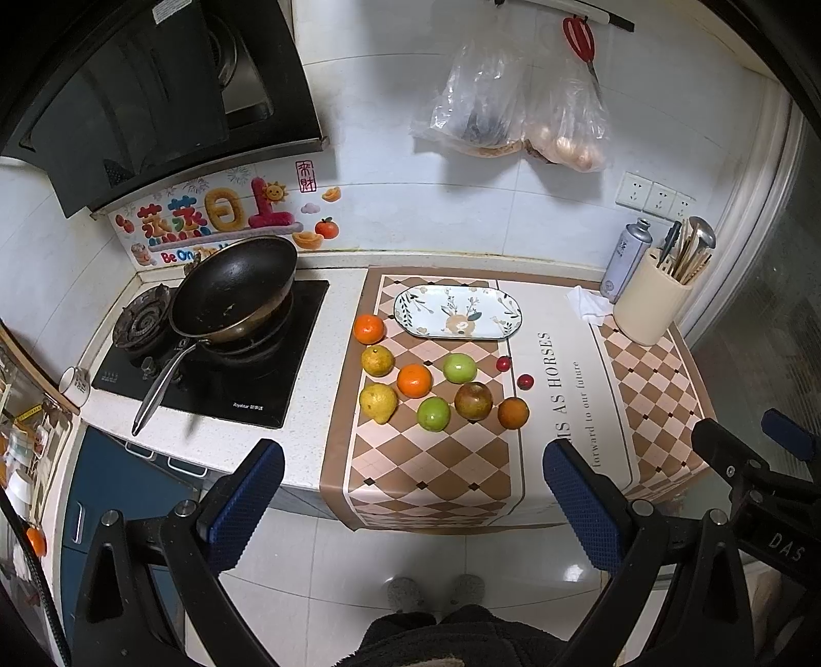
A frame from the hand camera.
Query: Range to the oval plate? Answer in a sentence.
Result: Relative to the camera, the oval plate sits at a depth of 0.679 metres.
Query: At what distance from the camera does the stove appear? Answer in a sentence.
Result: The distance between the lens and the stove is 0.568 metres.
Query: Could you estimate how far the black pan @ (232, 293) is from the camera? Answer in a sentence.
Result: The estimated depth of the black pan @ (232, 293) from the camera is 0.643 metres.
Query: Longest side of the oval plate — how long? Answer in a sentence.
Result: The physical length of the oval plate comes to roughly 0.275 metres.
